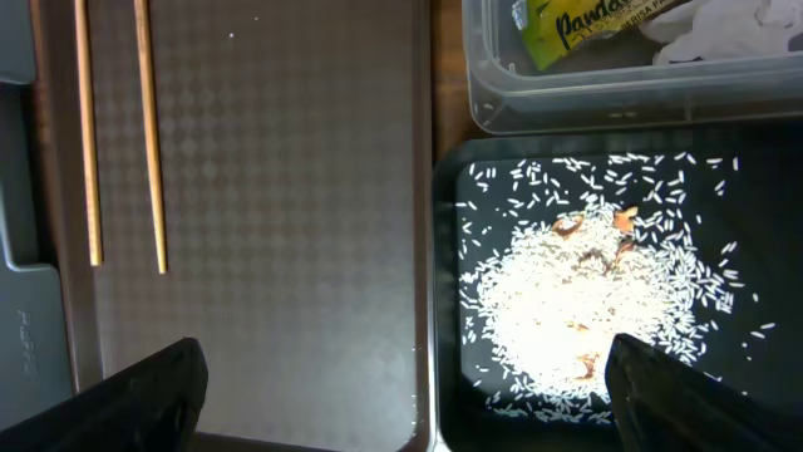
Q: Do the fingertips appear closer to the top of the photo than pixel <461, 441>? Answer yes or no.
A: Yes
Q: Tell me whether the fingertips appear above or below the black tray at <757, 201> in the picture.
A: Below
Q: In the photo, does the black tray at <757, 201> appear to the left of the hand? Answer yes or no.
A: No
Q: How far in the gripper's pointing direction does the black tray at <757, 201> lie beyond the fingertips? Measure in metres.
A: 0.14
